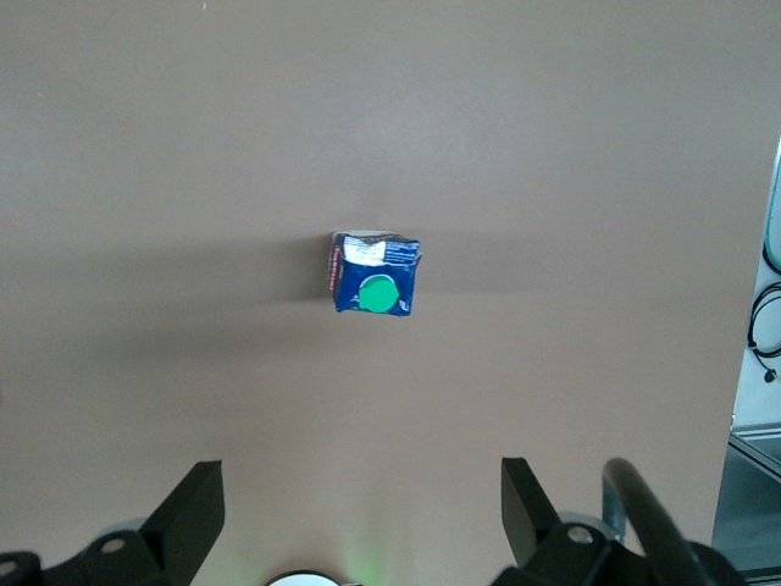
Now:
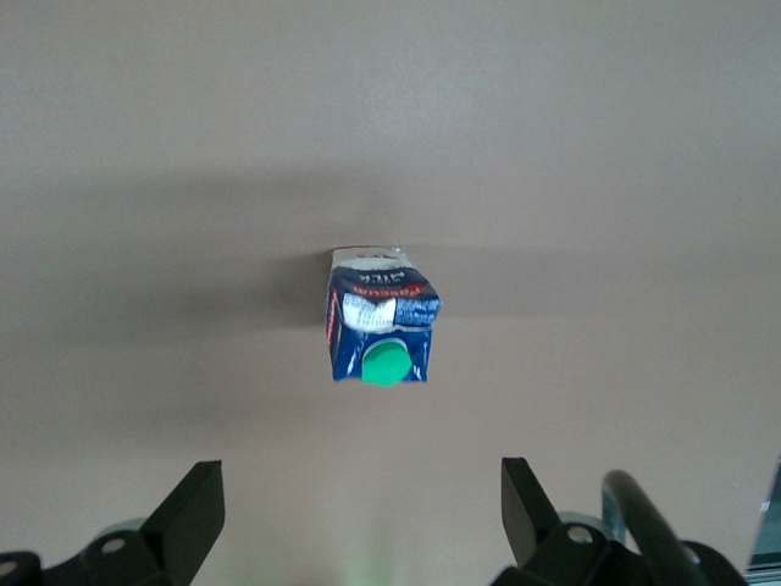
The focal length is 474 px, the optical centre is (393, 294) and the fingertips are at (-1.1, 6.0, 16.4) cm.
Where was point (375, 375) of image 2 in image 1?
[370, 302]
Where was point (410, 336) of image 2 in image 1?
[397, 272]
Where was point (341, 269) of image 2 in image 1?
[341, 234]
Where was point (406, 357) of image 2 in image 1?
[394, 289]
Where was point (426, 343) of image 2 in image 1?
[410, 280]
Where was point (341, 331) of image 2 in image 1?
[342, 270]
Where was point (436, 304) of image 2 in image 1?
[416, 245]
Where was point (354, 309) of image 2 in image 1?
[353, 247]
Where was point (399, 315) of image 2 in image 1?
[388, 253]
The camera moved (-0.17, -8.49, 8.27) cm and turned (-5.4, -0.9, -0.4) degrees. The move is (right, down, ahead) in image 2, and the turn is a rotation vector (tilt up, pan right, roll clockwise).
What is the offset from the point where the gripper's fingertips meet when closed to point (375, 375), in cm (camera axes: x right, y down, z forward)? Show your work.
Match in image 1: (370, 302)
Lens distortion: small
Corrected for the turn = (370, 302) rotated by (5.4, 0.9, 0.4) degrees = (378, 257)
Parallax in y = 257 - 375 = -118 px
Pixels from centre = 257 - 294 = -37 px
Depth = (focal length * move down - pixels from centre * move ahead) / parallax = (474 * (-8.49) - (-37) * 8.27) / (-118) = (-4024.26 - (-305.99)) / (-118) = -3718.27 / (-118) = 31.5 cm
Right of the camera = (x - centre x) * depth / focal length = (375 - 393) * 31.5 / 474 = -1.2 cm
Down from the camera = (y - centre y) * depth / focal length = (375 - 294) * 31.5 / 474 = 5.4 cm
From the fingertips = (right, down, depth) - fingertips = (-1.2, 5.4, 31.5) - (-1.1, 6.0, 16.4) = (-0.1, -0.6, 15.1) cm
Between the fingers? no
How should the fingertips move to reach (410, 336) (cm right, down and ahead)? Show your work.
Match in image 1: (397, 272)
Lens distortion: small
Corrected for the turn = (397, 272) rotated by (5.4, 0.9, 0.4) degrees = (405, 227)
Parallax in y = 227 - 336 = -109 px
Pixels from centre = 227 - 294 = -67 px
Depth = (focal length * move down - pixels from centre * move ahead) / parallax = (474 * (-8.49) - (-67) * 8.27) / (-109) = (-4024.26 - (-554.09)) / (-109) = -3470.17 / (-109) = 31.8 cm
Right of the camera = (x - centre x) * depth / focal length = (410 - 393) * 31.8 / 474 = 1.1 cm
Down from the camera = (y - centre y) * depth / focal length = (336 - 294) * 31.8 / 474 = 2.8 cm
From the fingertips = (right, down, depth) - fingertips = (1.1, 2.8, 31.8) - (-1.1, 6.0, 16.4) = (2.2, -3.2, 15.4) cm
Between the fingers? no
